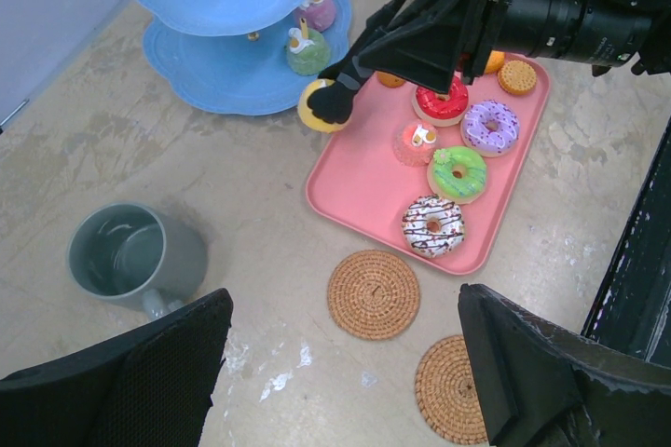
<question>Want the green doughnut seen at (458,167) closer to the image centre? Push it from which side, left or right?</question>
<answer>right</answer>
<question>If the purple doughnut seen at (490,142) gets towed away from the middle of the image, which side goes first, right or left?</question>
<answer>right</answer>
